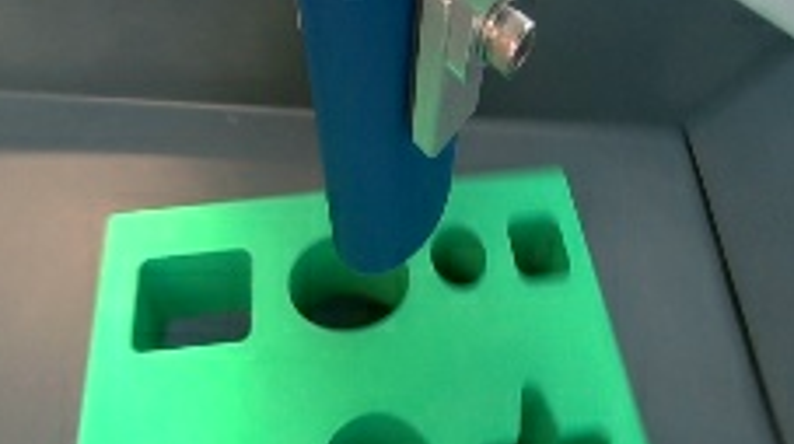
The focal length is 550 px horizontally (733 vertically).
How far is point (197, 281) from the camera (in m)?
0.27
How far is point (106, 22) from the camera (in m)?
0.33
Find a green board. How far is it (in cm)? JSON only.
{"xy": [239, 375], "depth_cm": 23.1}
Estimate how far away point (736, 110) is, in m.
0.34
